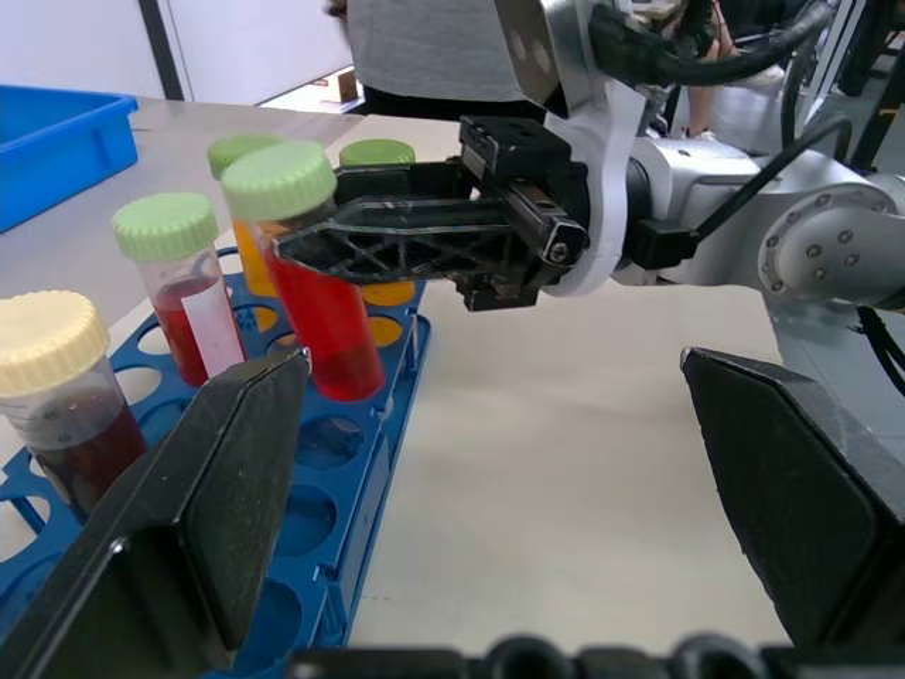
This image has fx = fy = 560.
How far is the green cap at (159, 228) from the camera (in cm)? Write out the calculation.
Real size ~ 3.3 cm
Endpoints: (120, 242), (212, 211)
Size in the image = sqrt((212 - 120)**2 + (242 - 211)**2) = 97 px
Depth = focal length * real size / size in the image = 560 * 3.3 / 97 = 19.1 cm
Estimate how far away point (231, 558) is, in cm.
6.8
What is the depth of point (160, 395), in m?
0.235
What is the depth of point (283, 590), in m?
0.176
